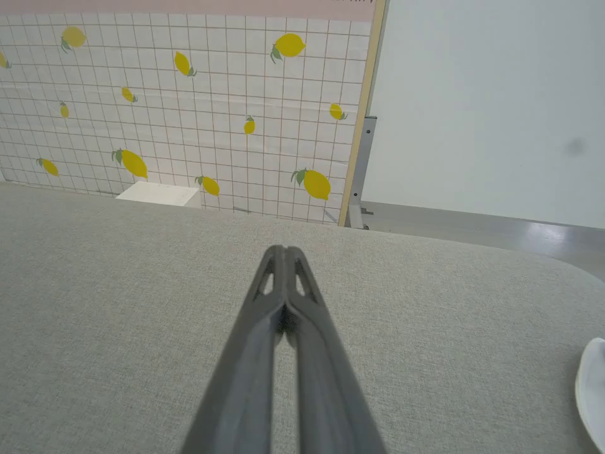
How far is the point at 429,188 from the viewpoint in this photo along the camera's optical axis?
1083 mm

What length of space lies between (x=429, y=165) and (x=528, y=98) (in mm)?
305

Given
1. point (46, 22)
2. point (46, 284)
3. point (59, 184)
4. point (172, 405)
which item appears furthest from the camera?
point (59, 184)

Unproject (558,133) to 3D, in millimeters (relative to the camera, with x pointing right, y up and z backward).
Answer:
(737, 269, -946)

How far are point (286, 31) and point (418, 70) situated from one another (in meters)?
0.401

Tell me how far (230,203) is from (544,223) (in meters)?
1.049

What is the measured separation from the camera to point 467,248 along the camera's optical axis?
1.443 ft

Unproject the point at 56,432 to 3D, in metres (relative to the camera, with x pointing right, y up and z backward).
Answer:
(-0.160, -0.135, -0.184)

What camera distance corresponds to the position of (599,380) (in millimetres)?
270

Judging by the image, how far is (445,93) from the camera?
3.028 ft

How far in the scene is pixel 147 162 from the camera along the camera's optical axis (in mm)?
958

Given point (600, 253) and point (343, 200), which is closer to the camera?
point (343, 200)

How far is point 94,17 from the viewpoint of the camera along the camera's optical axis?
2.450 feet

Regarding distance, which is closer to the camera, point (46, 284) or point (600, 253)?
point (46, 284)

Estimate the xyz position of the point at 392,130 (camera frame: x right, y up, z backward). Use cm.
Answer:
(27.8, 30.0, -99.4)

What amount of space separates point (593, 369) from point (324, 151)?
0.710 meters

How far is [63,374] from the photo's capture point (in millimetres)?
215

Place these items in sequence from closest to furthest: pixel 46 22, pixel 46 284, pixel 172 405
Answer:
1. pixel 172 405
2. pixel 46 284
3. pixel 46 22

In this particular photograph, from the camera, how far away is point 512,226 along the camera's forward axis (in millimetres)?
1122

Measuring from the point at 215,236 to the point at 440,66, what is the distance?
83.7 centimetres

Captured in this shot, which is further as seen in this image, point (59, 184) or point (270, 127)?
point (59, 184)

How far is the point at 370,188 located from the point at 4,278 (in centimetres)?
100.1

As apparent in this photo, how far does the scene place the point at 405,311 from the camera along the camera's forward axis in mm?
308
